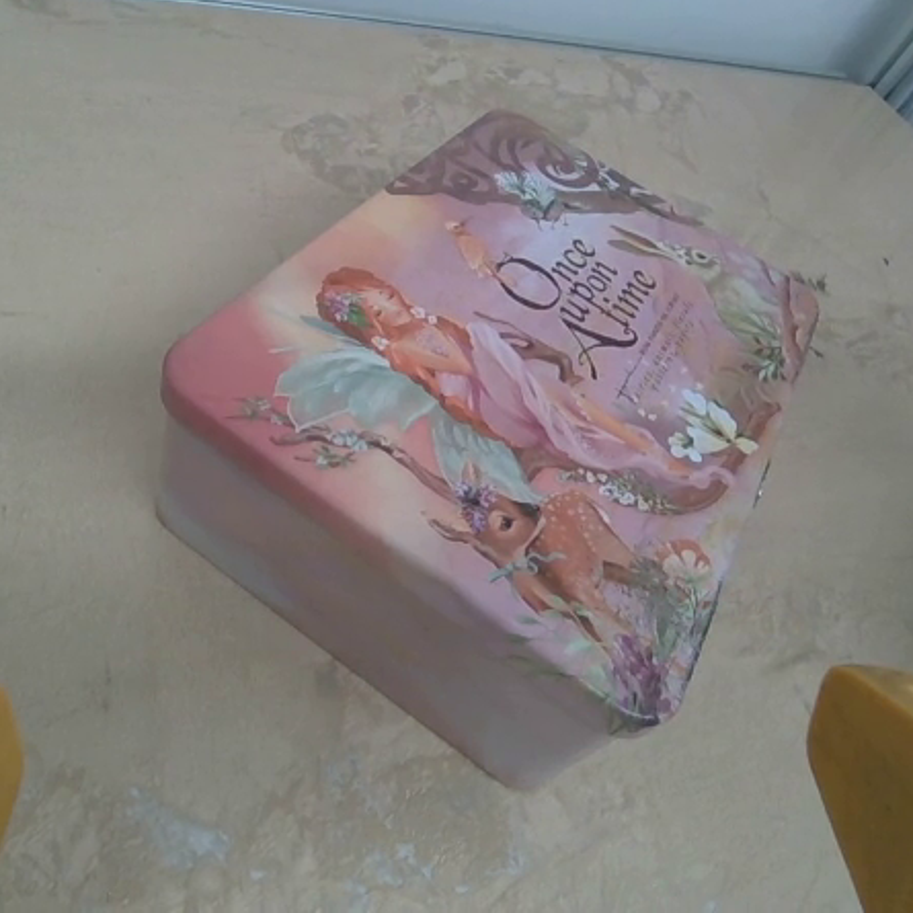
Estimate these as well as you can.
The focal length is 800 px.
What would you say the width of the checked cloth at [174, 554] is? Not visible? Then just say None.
None

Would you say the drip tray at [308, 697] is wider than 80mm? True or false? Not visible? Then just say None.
None

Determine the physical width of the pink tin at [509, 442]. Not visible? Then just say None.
approximately 178mm

